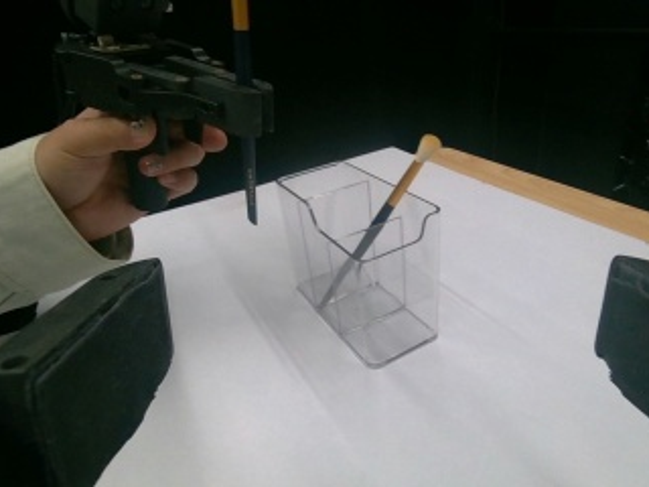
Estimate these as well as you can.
Prompt: Check whether the distance from the camera to point [315, 396] exceeds 57 cm.
(1) No
(2) Yes
Response: 1

Prompt: How far away does point [459, 228] sit from the point where this was shot?
(1) 28 cm
(2) 45 cm
(3) 18 cm
Response: 2

Prompt: Distance from camera to point [23, 147] minus distance to point [574, 429]: what is it?
(1) 23 cm
(2) 11 cm
(3) 3 cm
(4) 5 cm
Response: 4

Prompt: Estimate depth: point [426, 222].
(1) 9 cm
(2) 5 cm
(3) 26 cm
(4) 15 cm
Response: 3

